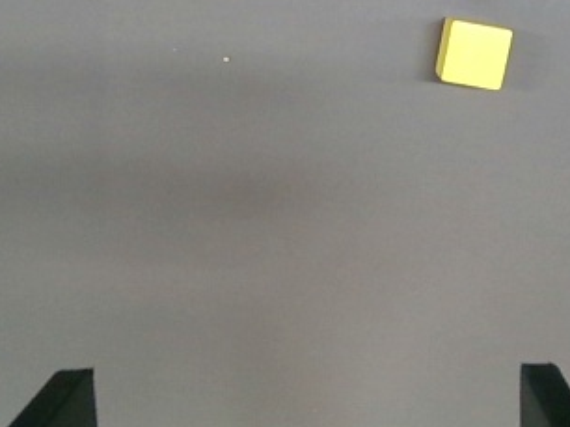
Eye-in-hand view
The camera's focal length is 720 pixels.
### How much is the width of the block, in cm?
5.9 cm wide.

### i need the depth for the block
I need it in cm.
Maybe 58.3 cm.

